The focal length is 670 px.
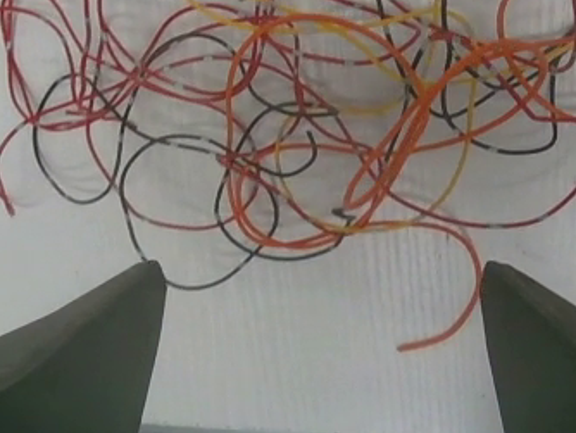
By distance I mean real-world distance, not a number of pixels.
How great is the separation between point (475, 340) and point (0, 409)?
0.209 m

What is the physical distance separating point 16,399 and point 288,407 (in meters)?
0.215

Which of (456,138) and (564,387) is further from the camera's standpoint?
(456,138)

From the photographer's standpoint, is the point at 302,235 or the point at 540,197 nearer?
the point at 540,197

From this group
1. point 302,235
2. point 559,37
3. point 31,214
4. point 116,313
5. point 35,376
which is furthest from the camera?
point 31,214

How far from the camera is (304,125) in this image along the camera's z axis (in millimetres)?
246

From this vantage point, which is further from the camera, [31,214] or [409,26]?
[31,214]

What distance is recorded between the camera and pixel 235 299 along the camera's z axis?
27.7 centimetres

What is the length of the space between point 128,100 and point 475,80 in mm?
132

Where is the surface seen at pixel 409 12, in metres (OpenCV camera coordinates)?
(0.042, -0.070, 0.223)

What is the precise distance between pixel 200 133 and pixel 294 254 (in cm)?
5.9

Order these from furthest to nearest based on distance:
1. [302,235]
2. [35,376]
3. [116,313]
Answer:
1. [302,235]
2. [116,313]
3. [35,376]

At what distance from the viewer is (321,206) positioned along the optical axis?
0.254 m

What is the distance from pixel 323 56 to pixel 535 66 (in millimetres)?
73

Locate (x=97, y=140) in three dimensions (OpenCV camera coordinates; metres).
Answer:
(-0.076, -0.031, 0.271)

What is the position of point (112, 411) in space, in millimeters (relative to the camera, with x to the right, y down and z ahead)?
(-30, 34, 119)

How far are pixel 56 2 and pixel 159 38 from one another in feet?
0.139

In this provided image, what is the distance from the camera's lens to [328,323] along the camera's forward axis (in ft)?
0.885

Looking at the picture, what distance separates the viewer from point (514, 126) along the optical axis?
22.5 centimetres

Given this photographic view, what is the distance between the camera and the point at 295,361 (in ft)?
0.914

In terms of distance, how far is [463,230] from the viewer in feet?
0.794

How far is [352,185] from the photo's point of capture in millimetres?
248

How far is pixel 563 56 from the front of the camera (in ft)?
0.703
